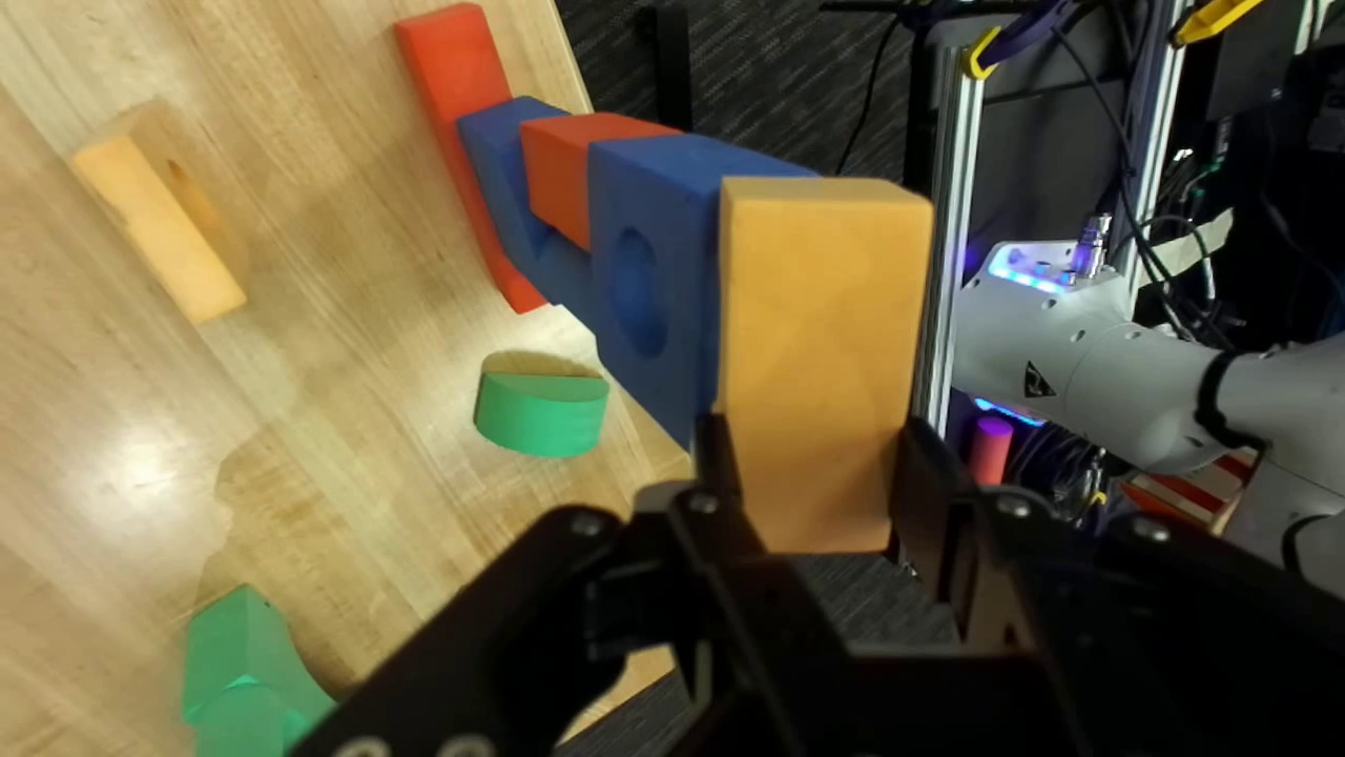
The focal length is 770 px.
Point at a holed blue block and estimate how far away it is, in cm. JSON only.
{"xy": [656, 175], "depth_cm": 20.0}
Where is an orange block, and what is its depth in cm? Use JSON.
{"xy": [558, 138], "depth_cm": 26.2}
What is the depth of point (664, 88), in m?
1.419
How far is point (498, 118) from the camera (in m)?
0.339
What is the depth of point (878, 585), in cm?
261.9
